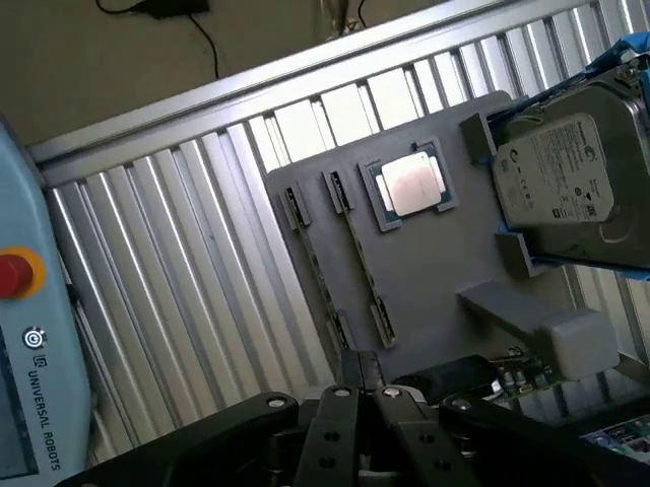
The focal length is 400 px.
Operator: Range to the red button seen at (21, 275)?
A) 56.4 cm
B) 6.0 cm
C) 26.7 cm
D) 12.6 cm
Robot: C
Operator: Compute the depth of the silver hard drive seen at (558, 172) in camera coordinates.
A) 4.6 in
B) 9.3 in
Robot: B
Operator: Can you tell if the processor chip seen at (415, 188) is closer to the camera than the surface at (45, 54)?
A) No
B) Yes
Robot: B
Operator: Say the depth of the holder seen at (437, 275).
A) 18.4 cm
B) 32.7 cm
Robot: B
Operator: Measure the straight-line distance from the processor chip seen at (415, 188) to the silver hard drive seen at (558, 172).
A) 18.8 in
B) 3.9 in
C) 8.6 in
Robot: B
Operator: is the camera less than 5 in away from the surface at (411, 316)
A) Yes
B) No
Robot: B
